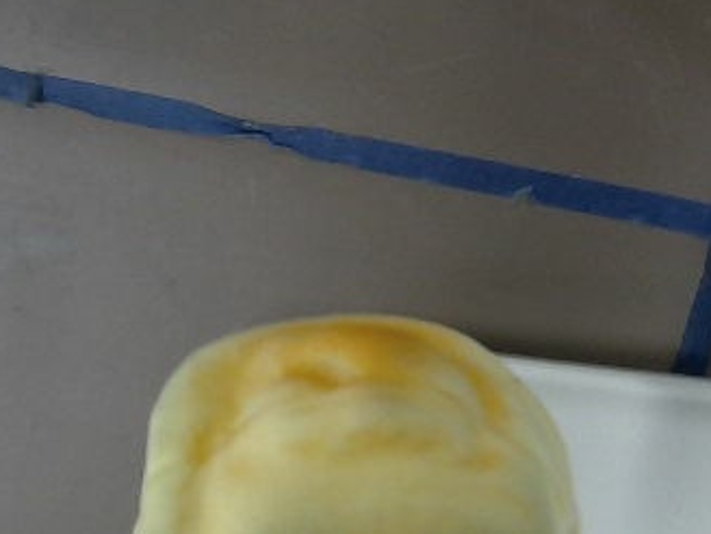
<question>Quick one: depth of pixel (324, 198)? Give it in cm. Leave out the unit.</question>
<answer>31.1</answer>
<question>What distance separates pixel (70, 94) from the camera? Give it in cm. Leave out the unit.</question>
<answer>30.8</answer>
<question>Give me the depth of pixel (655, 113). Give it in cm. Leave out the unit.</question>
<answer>30.1</answer>
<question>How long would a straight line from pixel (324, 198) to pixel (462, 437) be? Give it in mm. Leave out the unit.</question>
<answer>191</answer>
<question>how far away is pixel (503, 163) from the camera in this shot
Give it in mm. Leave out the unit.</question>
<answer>306</answer>
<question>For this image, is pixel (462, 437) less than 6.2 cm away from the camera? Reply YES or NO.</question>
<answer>NO</answer>
